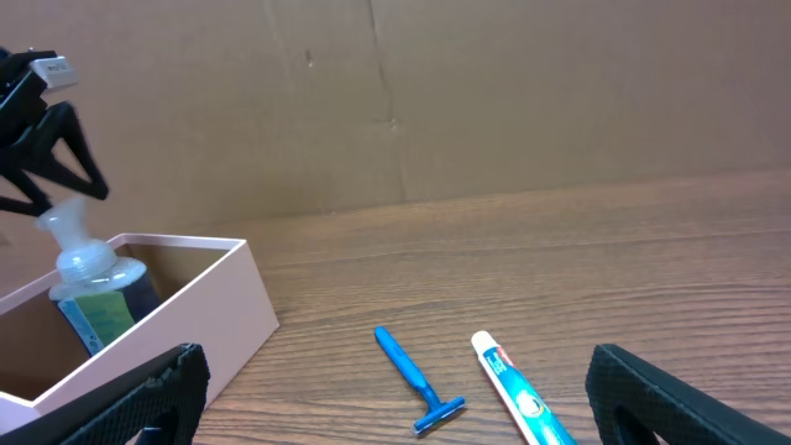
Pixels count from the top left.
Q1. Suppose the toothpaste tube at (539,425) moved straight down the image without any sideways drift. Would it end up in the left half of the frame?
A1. No.

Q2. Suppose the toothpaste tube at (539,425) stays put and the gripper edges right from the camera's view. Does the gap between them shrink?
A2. Yes.

